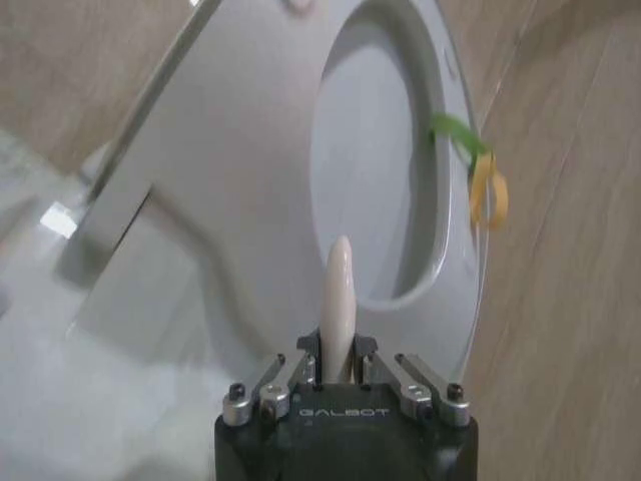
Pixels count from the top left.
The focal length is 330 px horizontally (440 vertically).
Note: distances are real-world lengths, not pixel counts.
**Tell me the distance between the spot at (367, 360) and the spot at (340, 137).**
0.252 meters

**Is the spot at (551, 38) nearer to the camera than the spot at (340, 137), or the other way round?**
the spot at (340, 137)

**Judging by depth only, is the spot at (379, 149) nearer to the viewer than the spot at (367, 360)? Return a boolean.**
false

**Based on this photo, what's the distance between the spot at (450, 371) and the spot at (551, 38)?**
0.957 meters

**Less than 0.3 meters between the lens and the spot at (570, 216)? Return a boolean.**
false

